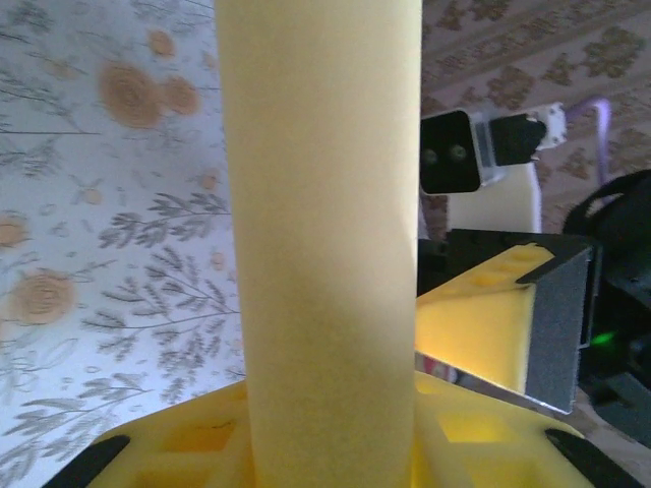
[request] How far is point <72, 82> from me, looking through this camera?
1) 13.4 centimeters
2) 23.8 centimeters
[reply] 2) 23.8 centimeters
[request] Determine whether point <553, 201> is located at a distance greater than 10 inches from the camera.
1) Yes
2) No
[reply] 1) Yes
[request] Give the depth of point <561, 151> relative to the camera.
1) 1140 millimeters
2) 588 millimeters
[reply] 2) 588 millimeters
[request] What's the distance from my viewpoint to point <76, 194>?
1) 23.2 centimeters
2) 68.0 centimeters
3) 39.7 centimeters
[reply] 1) 23.2 centimeters
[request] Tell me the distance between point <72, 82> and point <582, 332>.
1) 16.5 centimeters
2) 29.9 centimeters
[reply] 2) 29.9 centimeters
